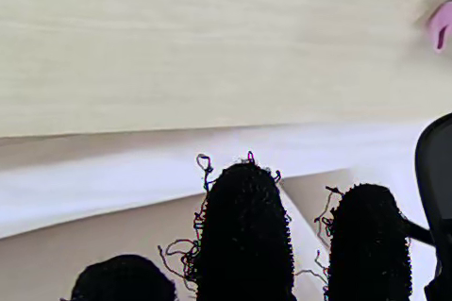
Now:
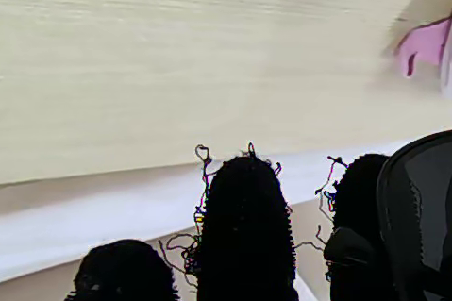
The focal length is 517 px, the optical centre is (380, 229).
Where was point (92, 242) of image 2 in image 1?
[127, 196]
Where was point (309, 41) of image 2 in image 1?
[344, 9]
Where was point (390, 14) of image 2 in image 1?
out of view
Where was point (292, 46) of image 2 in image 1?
[327, 13]
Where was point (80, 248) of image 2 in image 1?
[115, 201]
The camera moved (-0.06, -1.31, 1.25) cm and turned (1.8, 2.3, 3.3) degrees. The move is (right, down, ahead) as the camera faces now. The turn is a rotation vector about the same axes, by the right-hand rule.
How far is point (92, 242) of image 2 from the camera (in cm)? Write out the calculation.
Match in image 1: (127, 196)
Lens distortion: small
Without the rotation = (127, 196) rotated by (-1.8, -2.3, -3.3) degrees = (100, 227)
Parallax in y = 227 − 242 = -15 px
Pixels from centre = 227 − 229 = -2 px
Depth = (focal length × move down − pixels from centre × move ahead) ÷ parallax = (517 × (-1.31) − (-2) × 1.25) ÷ (-15) = (-677.27 − (-2.5)) ÷ (-15) = -674.77 ÷ (-15) = 45.0 cm
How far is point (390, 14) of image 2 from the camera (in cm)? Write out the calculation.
Match in image 1: out of view, so can't triangulate
Depth ≈ 36.0 cm
